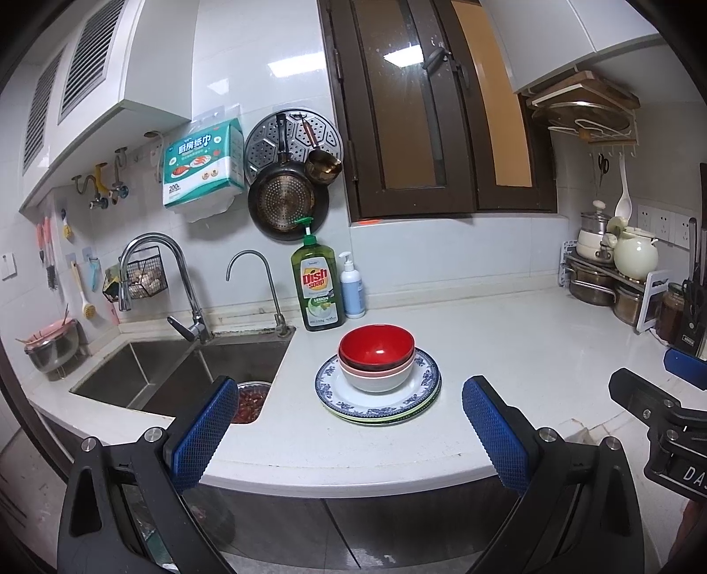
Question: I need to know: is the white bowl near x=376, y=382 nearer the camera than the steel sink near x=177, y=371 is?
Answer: yes

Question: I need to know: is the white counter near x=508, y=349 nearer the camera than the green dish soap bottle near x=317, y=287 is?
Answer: yes

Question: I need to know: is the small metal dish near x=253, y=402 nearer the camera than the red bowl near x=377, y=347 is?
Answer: no

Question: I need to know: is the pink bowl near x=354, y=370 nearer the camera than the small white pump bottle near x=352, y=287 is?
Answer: yes

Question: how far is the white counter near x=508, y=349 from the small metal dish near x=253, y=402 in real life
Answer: It comes to 610 millimetres.

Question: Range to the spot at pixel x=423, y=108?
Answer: Close to 612 millimetres.

